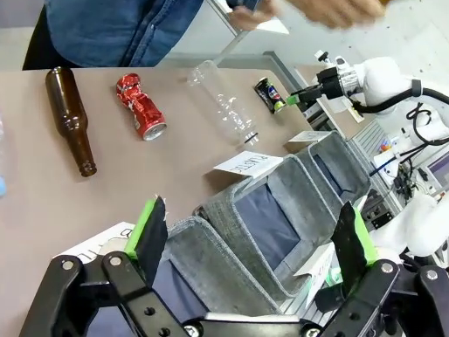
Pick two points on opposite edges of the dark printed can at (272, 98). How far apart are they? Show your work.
Physical size ≈ 11.1 cm
Edge pixels: (259, 81), (280, 109)
Size in pixels = sqrt((280 - 259)^2 + (109 - 81)^2) = 35 px
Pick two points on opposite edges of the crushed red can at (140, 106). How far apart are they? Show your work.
Physical size ≈ 13.5 cm
Edge pixels: (122, 77), (158, 135)
Size in pixels = sqrt((158 - 122)^2 + (135 - 77)^2) = 68 px
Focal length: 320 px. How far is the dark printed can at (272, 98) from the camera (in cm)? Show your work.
Depth = focal length * physical size / size in pixels = 320 * 11.1 / 35 = 101.5 cm
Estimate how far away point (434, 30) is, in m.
2.75
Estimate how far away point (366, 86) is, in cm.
81.0
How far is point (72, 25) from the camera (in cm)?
60.6
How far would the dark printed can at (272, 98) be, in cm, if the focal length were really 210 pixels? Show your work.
Depth = focal length * physical size / size in pixels = 210 * 11.1 / 35 = 66.6 cm
